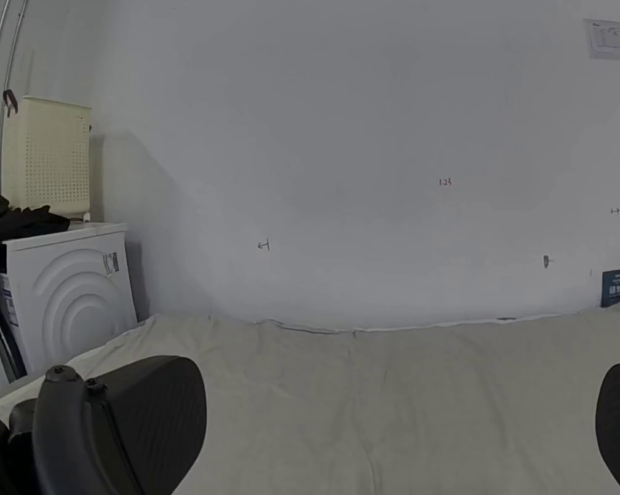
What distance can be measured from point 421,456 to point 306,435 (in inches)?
8.24

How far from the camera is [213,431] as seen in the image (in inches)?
24.81

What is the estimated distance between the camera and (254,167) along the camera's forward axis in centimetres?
125.3

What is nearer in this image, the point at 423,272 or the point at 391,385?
the point at 391,385

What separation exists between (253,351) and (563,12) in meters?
1.523

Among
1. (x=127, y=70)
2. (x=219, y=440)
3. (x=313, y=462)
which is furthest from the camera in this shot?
(x=127, y=70)

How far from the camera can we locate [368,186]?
113.0cm

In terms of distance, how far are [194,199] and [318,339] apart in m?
0.731

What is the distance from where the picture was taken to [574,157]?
2.919ft

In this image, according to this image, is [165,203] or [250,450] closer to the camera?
[250,450]

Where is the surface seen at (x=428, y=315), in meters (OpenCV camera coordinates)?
(0.388, 0.239, 1.131)

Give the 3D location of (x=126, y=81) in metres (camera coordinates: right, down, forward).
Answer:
(-0.915, -0.716, 1.420)

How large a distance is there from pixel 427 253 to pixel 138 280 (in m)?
1.265

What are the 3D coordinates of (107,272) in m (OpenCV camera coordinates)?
(-0.797, 0.124, 1.264)

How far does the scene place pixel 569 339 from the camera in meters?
0.761

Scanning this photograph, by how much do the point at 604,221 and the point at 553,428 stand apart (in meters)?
0.821

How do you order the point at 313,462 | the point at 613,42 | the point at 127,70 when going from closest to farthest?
1. the point at 313,462
2. the point at 613,42
3. the point at 127,70

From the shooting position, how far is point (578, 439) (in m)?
0.419

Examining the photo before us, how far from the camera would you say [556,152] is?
0.908 metres

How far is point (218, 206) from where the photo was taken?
1329mm

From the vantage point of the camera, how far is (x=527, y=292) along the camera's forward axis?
3.325 feet

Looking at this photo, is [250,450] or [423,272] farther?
[423,272]

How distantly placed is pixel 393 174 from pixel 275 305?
64.4cm
